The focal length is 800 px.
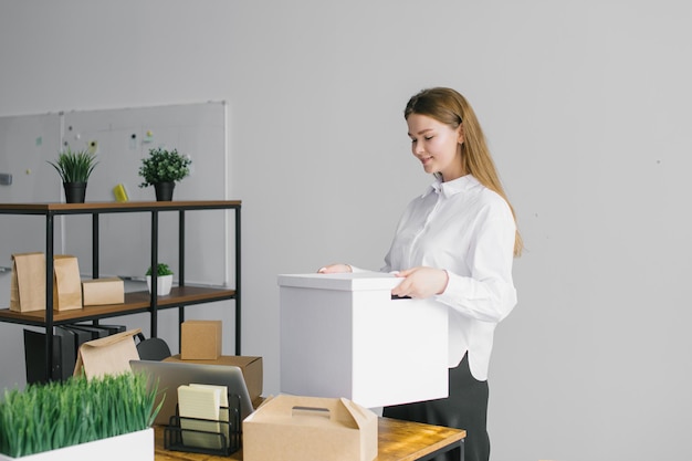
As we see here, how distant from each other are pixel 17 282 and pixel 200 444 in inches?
77.6

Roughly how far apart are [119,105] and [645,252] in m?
2.94

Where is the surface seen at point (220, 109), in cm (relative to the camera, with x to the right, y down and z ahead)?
(-65, -62, 411)

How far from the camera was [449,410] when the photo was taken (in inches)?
81.7

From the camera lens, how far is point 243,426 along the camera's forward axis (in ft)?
5.11

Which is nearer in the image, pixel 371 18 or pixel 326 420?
pixel 326 420

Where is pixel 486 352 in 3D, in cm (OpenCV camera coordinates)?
(37, 32, 209)

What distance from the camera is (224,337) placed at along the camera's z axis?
417cm

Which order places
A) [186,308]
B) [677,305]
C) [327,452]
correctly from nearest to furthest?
[327,452]
[677,305]
[186,308]

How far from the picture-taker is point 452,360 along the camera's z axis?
2.06 meters

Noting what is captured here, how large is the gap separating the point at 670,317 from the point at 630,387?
313 mm

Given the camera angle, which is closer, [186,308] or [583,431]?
[583,431]

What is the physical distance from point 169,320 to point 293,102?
1.41 metres

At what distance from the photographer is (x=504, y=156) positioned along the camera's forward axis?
3.28 m

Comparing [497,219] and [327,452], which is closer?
[327,452]

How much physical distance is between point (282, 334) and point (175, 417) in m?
0.30

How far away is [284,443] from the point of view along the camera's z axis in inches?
60.2

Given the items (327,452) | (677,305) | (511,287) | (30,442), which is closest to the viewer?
(30,442)

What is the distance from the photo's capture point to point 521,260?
10.7 ft

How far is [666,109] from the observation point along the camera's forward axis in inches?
116

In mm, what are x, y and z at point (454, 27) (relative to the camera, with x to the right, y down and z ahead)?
(461, -862, 3383)

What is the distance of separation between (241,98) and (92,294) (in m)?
1.25

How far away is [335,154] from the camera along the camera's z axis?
3738 mm
